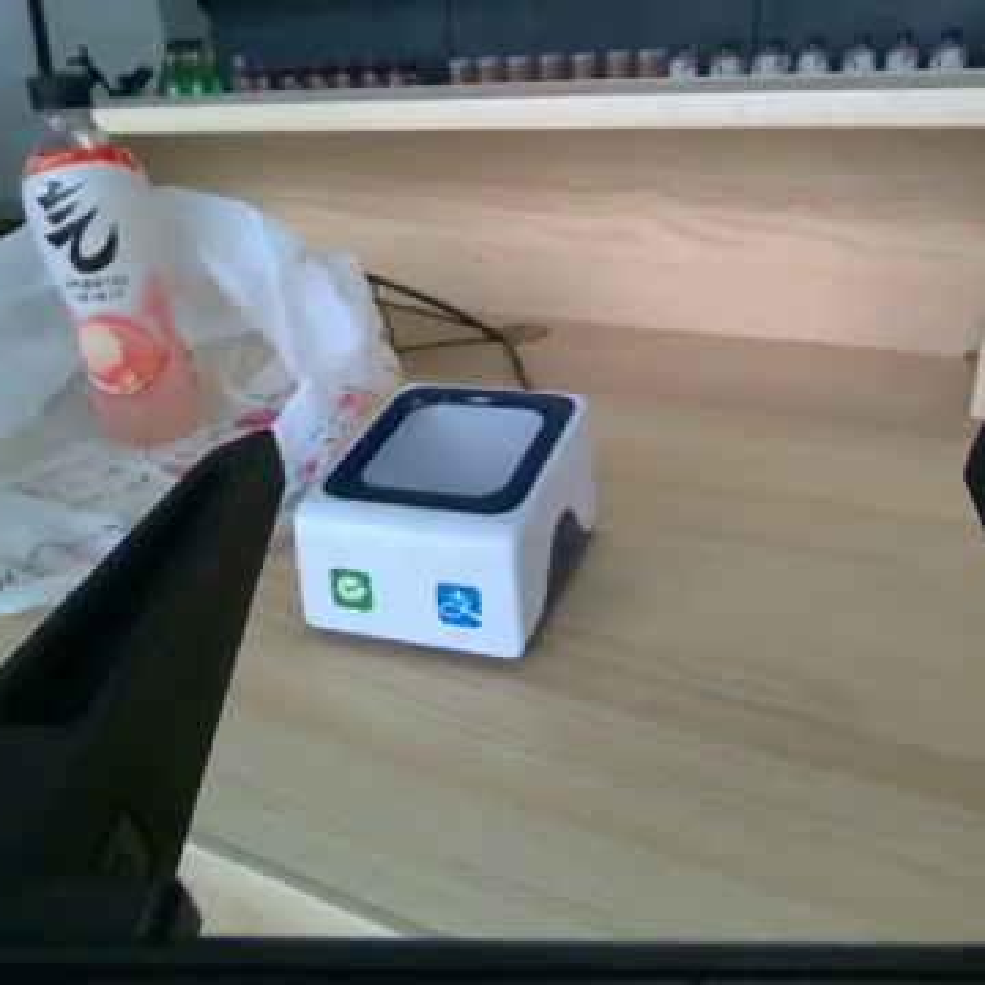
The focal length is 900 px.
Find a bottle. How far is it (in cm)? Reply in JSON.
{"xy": [86, 187], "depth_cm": 50.4}
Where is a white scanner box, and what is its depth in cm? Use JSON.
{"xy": [444, 523], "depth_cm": 33.9}
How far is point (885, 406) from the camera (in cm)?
54.1
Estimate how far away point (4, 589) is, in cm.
42.6
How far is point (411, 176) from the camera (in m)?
0.74
